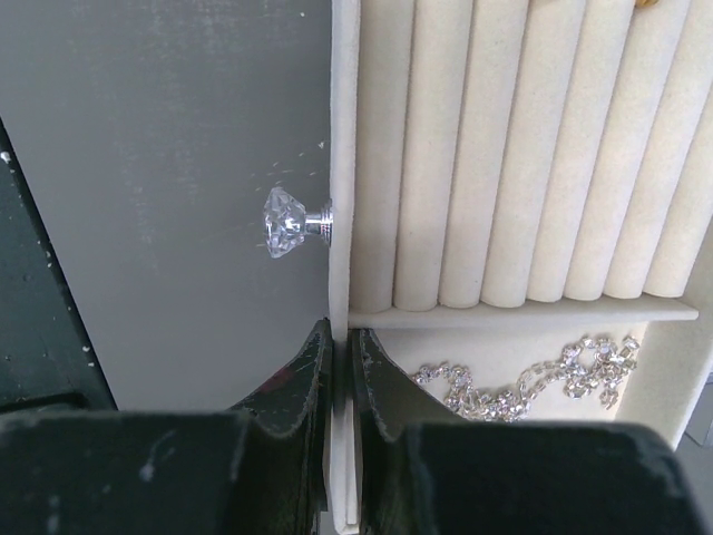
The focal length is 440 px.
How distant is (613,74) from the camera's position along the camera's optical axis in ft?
0.406

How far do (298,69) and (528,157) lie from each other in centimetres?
11.4

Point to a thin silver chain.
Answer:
(524, 380)

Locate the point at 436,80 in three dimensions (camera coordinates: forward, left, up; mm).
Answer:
(120, -22, 52)

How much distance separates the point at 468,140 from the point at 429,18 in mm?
34

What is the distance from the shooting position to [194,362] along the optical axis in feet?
0.812

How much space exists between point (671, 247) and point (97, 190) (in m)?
0.234

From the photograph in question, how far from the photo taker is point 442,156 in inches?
5.03

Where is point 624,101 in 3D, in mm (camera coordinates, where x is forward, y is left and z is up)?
(128, -79, 50)

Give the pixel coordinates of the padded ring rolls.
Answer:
[524, 145]

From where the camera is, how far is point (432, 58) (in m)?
0.118

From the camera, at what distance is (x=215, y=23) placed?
7.09 inches

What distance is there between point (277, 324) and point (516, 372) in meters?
0.131

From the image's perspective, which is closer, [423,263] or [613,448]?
[613,448]

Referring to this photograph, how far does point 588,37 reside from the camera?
12.0cm

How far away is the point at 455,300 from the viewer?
14.6cm

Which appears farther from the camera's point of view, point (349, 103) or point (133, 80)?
point (133, 80)

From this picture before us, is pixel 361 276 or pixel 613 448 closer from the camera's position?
pixel 613 448

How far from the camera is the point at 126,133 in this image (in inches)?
7.54
